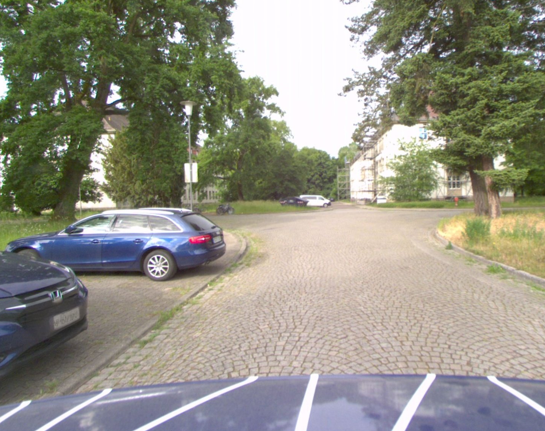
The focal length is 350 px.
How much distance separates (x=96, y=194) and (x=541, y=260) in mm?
47350

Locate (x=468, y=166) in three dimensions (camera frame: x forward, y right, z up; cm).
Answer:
(1446, 885, 217)

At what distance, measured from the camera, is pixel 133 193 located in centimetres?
4185

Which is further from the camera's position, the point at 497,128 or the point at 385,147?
the point at 385,147

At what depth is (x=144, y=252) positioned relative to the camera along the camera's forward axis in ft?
23.7

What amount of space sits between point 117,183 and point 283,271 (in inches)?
1473

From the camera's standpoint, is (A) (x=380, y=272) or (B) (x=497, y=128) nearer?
(A) (x=380, y=272)

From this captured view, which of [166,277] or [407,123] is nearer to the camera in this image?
[166,277]

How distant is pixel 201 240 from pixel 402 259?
521 cm

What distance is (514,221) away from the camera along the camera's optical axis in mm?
12637

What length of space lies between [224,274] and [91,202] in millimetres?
51179

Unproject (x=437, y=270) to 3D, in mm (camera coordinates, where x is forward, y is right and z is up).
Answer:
(7516, 3780, -1266)

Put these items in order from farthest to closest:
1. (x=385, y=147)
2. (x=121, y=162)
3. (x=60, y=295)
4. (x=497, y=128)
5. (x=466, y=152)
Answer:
(x=385, y=147) > (x=121, y=162) > (x=466, y=152) > (x=497, y=128) > (x=60, y=295)

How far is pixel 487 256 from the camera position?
8.13 m

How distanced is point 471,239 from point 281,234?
340 inches

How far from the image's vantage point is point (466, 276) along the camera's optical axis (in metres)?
7.04

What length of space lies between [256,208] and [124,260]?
31434 mm

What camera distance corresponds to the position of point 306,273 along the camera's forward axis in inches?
310

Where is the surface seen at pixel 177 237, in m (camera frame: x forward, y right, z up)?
(7.23, -1.84, -0.42)

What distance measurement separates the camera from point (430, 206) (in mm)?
36124

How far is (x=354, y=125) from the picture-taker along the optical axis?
18648 millimetres

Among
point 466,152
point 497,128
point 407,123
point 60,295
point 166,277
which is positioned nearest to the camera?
point 60,295

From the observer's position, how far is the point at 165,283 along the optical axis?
7169mm
